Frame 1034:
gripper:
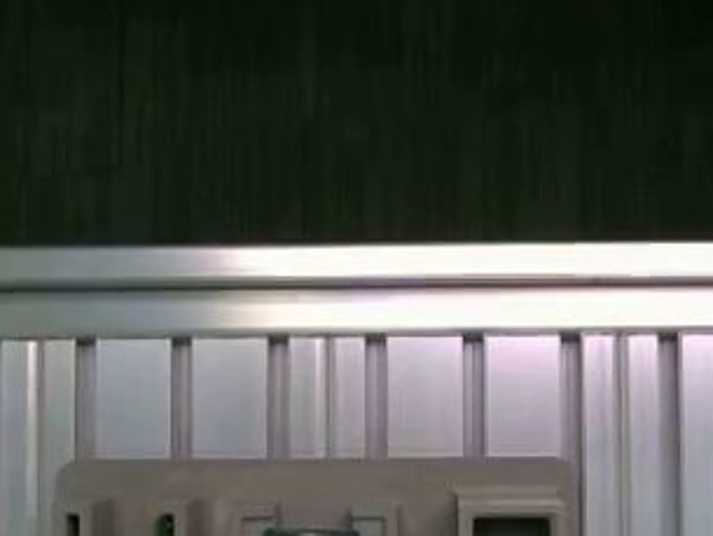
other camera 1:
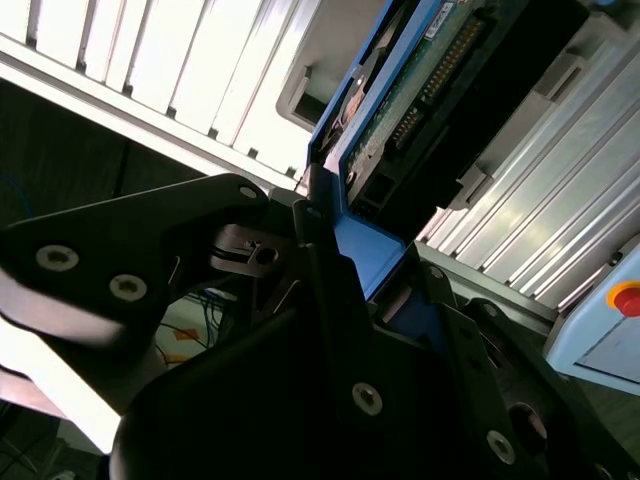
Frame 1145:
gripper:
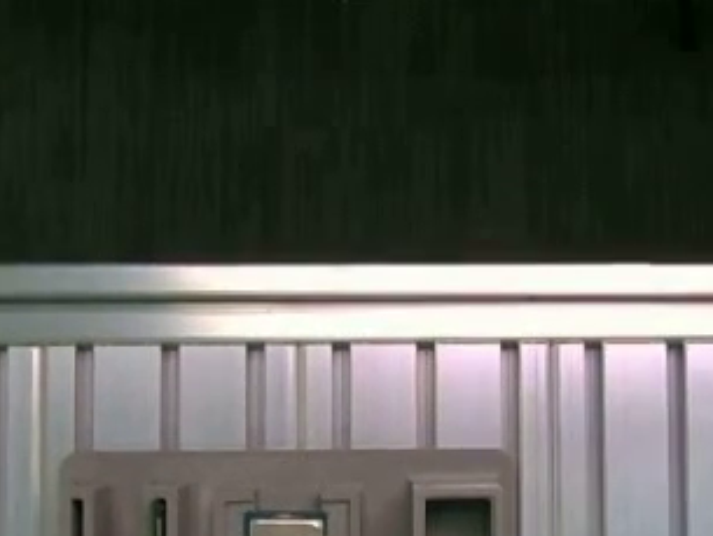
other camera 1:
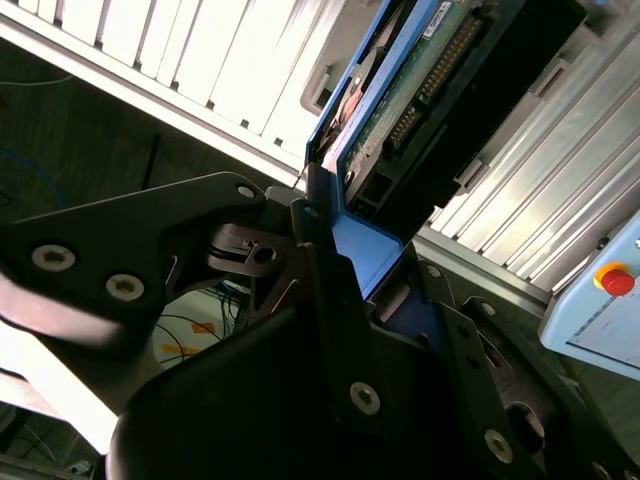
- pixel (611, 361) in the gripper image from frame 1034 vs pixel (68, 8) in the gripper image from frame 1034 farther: pixel (68, 8) in the gripper image from frame 1034
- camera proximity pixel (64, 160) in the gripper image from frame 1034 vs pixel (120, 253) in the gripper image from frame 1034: pixel (120, 253) in the gripper image from frame 1034
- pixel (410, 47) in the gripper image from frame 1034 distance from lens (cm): 125
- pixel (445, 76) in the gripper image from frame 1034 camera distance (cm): 124
